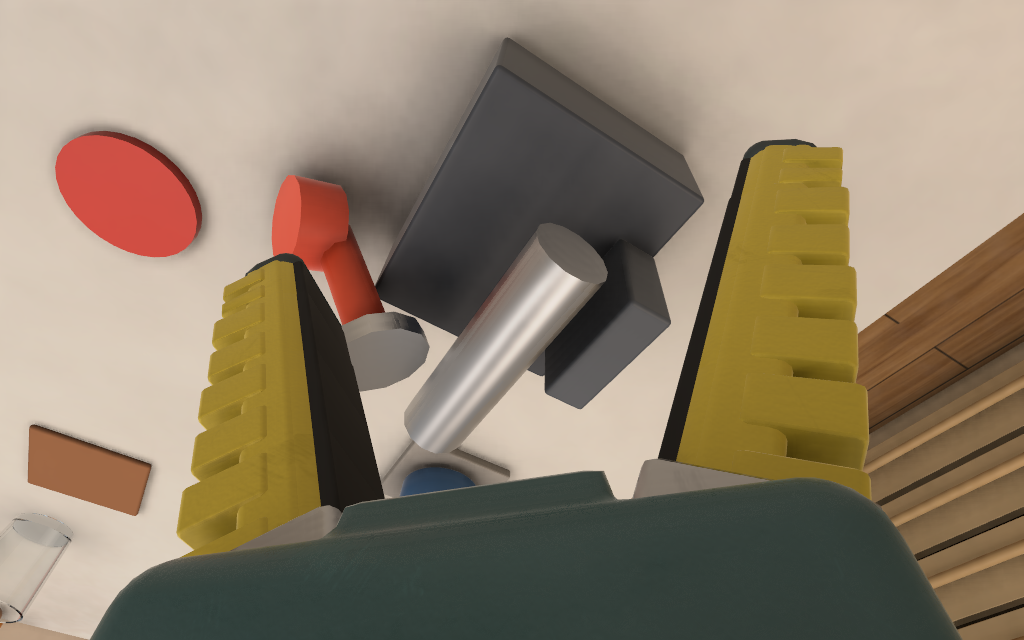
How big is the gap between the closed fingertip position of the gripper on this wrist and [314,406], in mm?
67

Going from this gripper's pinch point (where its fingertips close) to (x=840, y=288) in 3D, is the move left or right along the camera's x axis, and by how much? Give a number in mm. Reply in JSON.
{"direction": "right", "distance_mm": 45}

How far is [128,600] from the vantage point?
5.5 centimetres

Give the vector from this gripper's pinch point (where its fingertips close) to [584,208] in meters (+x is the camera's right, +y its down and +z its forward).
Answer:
(0.029, -0.029, 0.089)

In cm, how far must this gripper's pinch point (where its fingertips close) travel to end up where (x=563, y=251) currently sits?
4.8

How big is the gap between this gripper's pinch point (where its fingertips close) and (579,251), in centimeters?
5.7

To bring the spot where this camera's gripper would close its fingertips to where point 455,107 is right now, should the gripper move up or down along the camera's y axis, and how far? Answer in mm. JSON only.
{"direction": "up", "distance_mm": 81}

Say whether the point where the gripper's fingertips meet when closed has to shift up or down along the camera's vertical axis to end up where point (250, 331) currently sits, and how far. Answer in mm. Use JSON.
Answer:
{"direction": "down", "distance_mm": 20}

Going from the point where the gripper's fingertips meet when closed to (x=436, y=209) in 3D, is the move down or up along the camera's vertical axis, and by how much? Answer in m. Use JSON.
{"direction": "up", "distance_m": 0.029}

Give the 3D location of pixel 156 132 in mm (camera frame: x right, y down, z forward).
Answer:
(-176, -93, 269)

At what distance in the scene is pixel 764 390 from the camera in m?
0.07

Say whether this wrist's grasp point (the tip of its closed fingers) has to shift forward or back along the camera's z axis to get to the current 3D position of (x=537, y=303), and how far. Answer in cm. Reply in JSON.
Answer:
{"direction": "forward", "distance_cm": 4.5}

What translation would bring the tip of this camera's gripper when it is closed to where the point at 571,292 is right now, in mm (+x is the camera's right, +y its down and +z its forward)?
(18, 9, 41)

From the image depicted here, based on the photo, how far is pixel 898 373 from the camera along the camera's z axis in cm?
147.7

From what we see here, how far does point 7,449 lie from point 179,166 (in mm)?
349

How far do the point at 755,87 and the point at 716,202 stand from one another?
5.6cm

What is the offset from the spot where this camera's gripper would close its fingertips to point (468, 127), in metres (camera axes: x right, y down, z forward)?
(-0.018, -0.056, 0.070)

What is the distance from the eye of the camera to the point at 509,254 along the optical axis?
245 mm

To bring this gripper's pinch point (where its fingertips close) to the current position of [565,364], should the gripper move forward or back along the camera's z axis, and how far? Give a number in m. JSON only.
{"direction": "forward", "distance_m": 0.086}

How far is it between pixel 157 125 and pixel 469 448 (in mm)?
279
